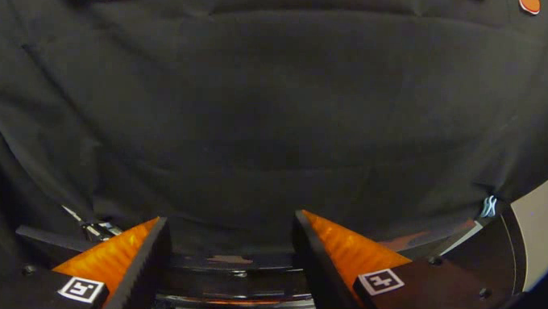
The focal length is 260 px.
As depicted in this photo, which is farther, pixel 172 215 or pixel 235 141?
pixel 172 215

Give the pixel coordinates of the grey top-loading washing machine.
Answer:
(234, 301)

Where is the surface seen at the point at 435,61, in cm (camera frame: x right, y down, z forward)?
(34.1, -18.9, 41.8)

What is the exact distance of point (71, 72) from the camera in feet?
1.24

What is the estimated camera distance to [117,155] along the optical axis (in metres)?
0.56

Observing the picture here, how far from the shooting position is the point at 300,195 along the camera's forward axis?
69.0 centimetres

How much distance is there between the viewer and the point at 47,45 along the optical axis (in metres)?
0.32

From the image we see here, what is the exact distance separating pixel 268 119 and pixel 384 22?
303 mm

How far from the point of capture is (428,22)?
0.36m

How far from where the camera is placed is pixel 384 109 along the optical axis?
19.59 inches

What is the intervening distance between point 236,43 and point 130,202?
599 mm

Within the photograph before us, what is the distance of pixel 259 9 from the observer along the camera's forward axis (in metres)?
0.34

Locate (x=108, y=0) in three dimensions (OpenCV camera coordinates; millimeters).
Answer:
(-270, -286, 289)

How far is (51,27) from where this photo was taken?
0.30 m

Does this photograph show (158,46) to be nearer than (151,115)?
Yes

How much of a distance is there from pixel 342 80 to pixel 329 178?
0.30 metres

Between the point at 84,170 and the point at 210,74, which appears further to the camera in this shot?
the point at 84,170

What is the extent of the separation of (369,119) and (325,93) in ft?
0.41
